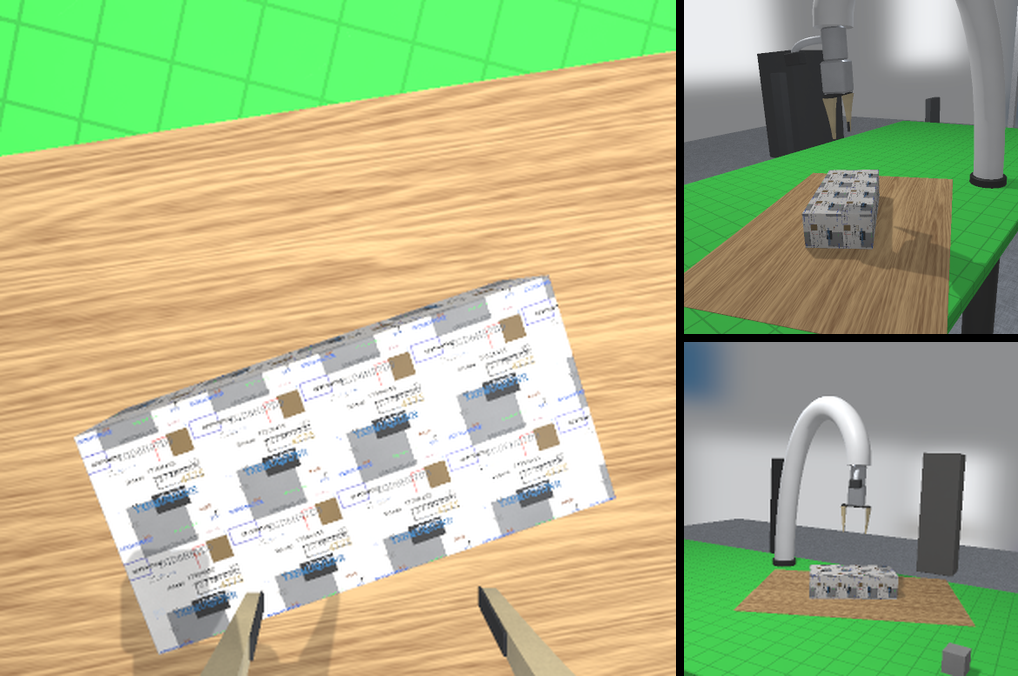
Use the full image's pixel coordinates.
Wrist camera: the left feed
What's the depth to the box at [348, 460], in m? around 0.25 meters
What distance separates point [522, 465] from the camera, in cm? around 25 centimeters
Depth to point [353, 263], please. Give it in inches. around 12 inches
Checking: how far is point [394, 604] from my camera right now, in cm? around 33 centimeters
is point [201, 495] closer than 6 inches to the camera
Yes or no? no
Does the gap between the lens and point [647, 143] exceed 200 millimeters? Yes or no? yes
